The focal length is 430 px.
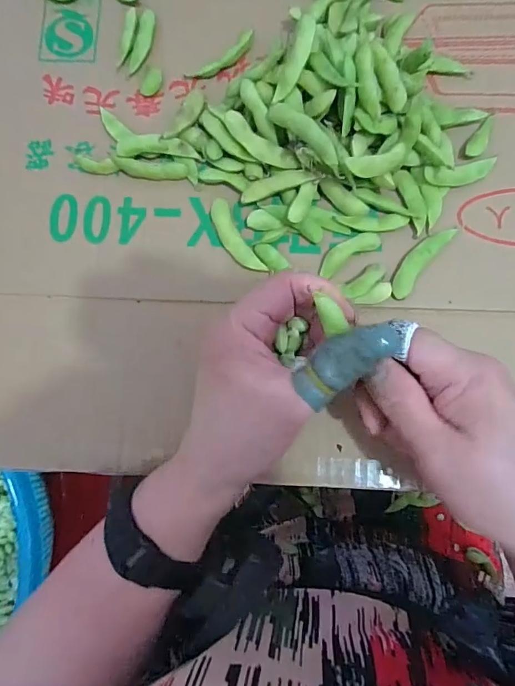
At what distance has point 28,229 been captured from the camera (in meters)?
0.30

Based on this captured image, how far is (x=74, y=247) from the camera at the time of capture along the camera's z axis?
302 millimetres

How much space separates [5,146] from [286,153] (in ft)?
0.66

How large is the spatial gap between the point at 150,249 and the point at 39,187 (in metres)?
0.09

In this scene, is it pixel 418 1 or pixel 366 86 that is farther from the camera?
pixel 418 1

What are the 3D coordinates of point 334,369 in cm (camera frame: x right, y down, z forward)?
(3.5, 1.2, 19.7)

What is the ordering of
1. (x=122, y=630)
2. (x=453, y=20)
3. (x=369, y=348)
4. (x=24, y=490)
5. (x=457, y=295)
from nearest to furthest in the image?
(x=369, y=348)
(x=122, y=630)
(x=457, y=295)
(x=453, y=20)
(x=24, y=490)

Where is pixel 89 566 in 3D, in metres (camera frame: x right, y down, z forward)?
(-0.098, 0.130, 0.252)

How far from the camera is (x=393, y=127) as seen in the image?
0.28 meters

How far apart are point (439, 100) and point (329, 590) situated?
370 millimetres

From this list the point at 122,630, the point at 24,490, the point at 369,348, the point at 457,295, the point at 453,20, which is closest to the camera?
the point at 369,348

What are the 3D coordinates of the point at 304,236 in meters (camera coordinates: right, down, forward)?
(0.032, -0.072, 0.291)

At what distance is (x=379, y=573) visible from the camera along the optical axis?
36.7cm

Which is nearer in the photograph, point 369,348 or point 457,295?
point 369,348

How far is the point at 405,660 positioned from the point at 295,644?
66 millimetres

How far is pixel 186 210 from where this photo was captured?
11.98 inches

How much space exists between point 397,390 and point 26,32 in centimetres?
36.4

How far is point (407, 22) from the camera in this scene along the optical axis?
298mm

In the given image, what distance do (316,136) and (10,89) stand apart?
0.754 feet

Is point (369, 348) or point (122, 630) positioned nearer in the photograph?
point (369, 348)

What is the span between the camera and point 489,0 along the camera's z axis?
0.31 metres

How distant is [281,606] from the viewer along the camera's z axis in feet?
0.98

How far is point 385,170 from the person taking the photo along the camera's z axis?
274mm
